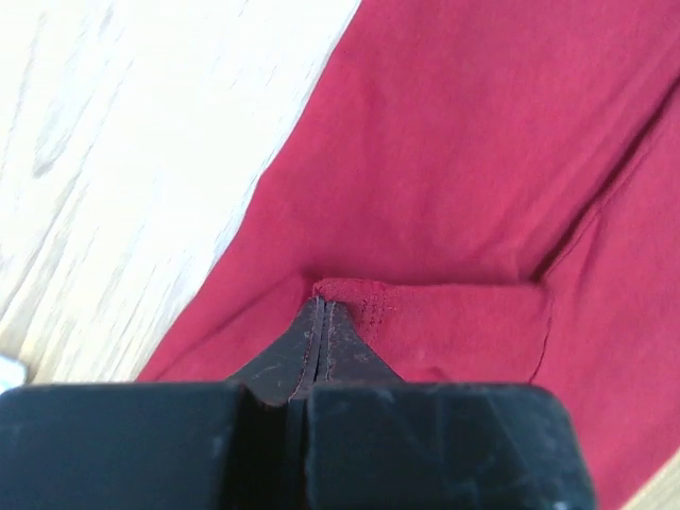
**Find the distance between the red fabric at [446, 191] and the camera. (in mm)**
Approximately 185 millimetres

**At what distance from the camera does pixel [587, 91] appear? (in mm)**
Approximately 169 millimetres

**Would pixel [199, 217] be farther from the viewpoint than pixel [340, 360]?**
Yep

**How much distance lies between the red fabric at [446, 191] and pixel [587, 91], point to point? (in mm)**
Approximately 69 millimetres

